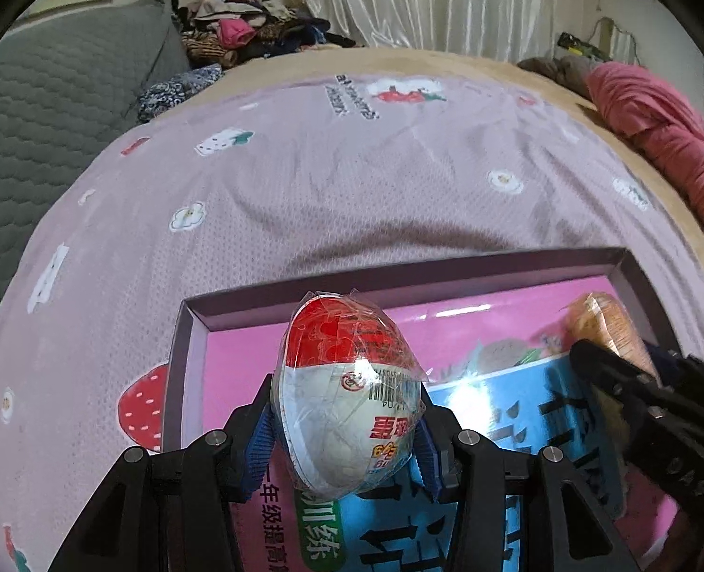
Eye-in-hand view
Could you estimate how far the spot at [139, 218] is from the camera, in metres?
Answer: approximately 0.223 m
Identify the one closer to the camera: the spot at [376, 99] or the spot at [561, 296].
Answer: the spot at [561, 296]
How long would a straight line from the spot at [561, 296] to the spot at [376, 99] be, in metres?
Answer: approximately 0.359 m
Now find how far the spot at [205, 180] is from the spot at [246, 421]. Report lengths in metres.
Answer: approximately 0.246 m
